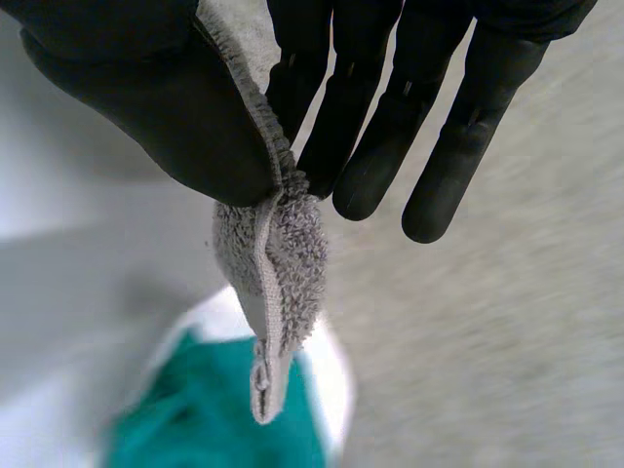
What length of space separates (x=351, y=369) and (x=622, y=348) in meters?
0.383

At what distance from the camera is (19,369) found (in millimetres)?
201

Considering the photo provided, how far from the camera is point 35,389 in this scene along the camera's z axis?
0.668 ft

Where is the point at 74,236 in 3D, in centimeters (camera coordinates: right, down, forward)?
(-16.1, 0.4, 26.2)

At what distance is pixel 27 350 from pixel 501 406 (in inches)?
24.25

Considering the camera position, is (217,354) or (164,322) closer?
(217,354)

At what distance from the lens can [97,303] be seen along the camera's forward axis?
25.8 centimetres

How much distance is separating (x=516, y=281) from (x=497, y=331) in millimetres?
80

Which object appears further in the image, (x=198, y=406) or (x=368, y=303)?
(x=368, y=303)

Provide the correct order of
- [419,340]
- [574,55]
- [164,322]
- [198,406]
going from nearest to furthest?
[198,406]
[164,322]
[574,55]
[419,340]

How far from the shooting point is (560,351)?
54.4cm

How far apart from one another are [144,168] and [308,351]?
0.318m

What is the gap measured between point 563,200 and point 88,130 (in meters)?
0.558

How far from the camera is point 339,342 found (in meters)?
0.632

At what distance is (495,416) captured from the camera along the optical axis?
0.585m

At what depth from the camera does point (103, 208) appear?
29.5 cm

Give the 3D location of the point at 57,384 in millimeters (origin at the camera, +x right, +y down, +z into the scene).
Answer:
(-142, 87, 214)

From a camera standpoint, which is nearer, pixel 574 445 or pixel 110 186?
pixel 110 186

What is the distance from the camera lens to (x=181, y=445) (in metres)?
0.212

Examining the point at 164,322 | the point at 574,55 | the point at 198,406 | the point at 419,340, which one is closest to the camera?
the point at 198,406

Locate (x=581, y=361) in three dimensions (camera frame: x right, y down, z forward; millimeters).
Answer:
(387, 185, 539)

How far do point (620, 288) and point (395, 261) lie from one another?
29.7 cm

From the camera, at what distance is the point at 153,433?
21.0 centimetres
